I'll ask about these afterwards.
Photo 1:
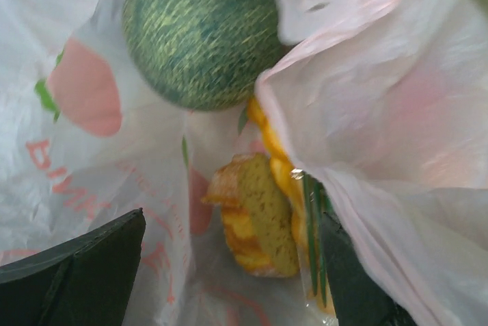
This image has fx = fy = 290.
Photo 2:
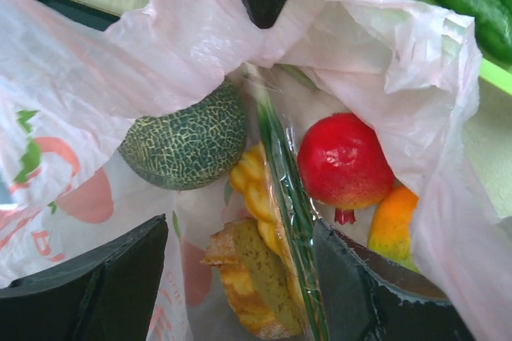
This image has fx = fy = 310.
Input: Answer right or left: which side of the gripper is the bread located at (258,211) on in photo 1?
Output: Right
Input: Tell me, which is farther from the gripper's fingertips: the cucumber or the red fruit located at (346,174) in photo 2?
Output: The cucumber
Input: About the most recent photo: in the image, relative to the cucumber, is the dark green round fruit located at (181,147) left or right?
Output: Left
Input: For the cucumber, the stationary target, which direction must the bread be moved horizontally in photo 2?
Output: Right
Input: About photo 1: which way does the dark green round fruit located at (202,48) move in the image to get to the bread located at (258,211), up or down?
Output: Down
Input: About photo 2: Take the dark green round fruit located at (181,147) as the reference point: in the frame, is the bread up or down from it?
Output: Down
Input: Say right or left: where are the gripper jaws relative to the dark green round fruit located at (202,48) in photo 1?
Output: Right
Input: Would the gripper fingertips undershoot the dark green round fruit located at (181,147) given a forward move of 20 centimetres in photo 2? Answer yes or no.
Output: No
